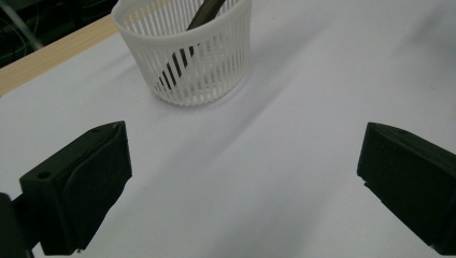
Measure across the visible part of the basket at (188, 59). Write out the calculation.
True size ≈ 11.9 cm
Edge pixels: (131, 53), (248, 53)
Apparent size = 248 − 131 = 117 px
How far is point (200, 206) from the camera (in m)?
0.19
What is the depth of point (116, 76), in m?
0.29
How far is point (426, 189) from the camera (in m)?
0.07
